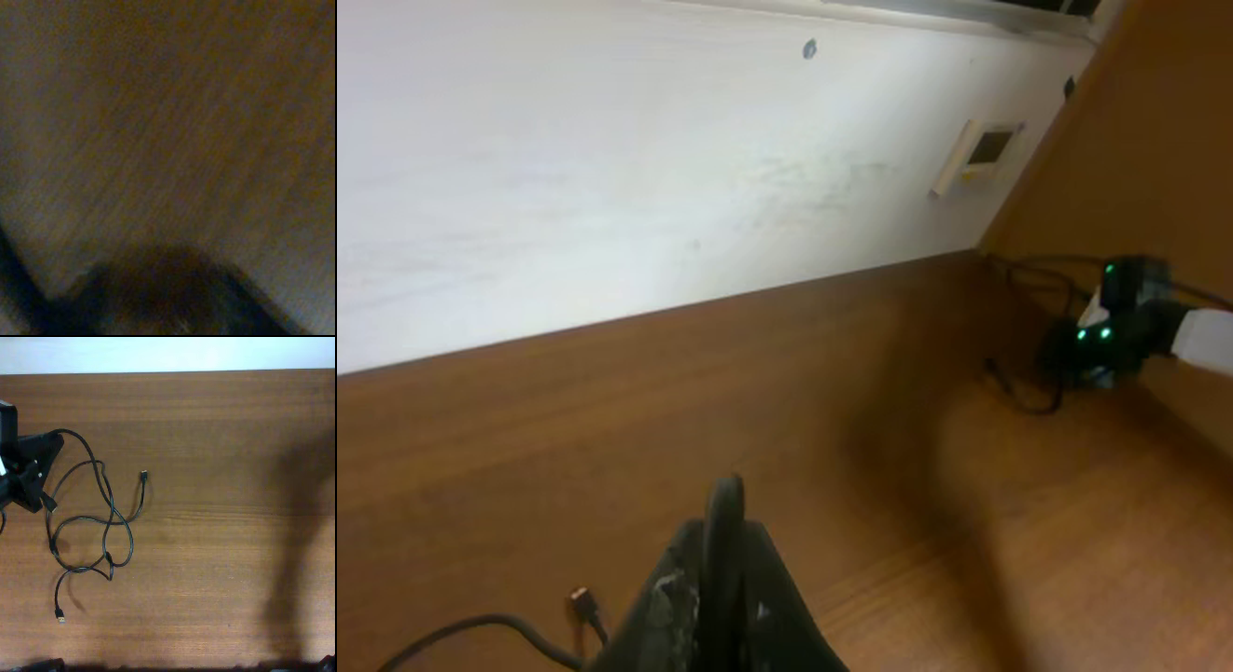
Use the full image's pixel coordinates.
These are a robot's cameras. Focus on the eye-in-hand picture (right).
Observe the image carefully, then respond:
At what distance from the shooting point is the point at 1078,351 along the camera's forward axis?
812 mm

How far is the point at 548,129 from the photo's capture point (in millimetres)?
508

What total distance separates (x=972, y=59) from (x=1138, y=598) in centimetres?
65.6

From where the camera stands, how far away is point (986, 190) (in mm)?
1051

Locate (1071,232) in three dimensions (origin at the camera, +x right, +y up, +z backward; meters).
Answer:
(0.474, 0.172, -1.050)

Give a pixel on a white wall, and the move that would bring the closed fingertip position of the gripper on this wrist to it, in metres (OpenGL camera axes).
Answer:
[508,168], offset (-0.233, 0.180, -0.414)

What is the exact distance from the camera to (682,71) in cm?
55.0

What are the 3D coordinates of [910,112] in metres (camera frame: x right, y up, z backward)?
(0.158, 0.284, -0.788)

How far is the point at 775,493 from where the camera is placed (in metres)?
0.61

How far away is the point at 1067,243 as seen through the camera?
1.06 meters

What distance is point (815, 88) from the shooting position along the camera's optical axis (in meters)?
0.66

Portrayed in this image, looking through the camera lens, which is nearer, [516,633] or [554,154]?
[516,633]

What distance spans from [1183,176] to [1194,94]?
0.359 ft

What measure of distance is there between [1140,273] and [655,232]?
1.859 ft

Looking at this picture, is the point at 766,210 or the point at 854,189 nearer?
the point at 766,210

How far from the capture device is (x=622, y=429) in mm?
609

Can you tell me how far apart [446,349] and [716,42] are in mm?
409
